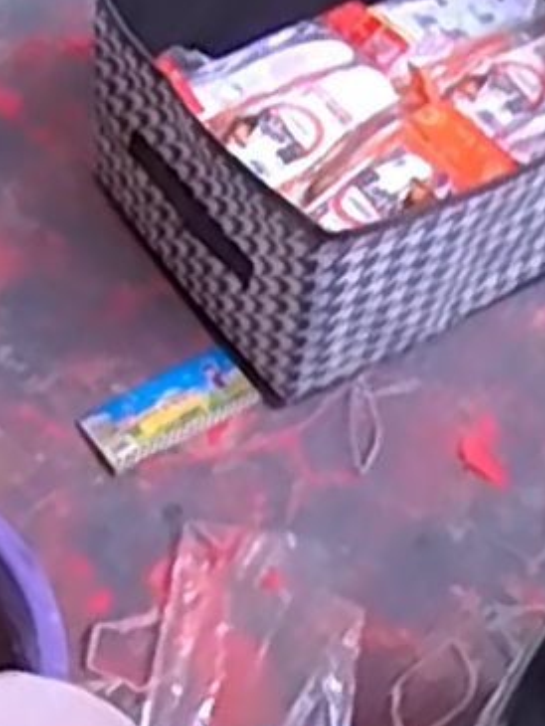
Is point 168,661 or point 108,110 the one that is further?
point 108,110

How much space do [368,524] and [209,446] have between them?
12.5 centimetres

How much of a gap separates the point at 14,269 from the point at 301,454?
0.920 ft

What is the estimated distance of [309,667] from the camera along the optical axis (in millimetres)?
892

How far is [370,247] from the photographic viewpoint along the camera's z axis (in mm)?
878

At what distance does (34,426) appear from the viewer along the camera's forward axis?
0.994 m

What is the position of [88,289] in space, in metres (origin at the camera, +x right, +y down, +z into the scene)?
(-0.143, -0.057, 1.084)

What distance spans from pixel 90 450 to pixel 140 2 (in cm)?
33.4

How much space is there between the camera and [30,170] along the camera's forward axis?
114.8 cm

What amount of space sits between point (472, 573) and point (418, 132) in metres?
0.337

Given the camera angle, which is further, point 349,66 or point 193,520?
point 349,66

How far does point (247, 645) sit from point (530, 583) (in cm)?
19.6

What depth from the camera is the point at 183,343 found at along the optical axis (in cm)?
103.9

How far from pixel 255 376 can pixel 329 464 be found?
8.5cm

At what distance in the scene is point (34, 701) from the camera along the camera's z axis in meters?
0.393

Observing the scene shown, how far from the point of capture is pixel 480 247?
0.960 m

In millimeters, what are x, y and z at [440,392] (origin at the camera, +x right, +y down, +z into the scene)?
(122, 22, 1029)

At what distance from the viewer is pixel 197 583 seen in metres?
0.917

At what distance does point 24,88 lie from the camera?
3.963 ft

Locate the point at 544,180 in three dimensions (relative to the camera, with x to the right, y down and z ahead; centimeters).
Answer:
(17.8, -12.0, 93.5)

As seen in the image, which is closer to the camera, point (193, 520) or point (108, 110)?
point (193, 520)
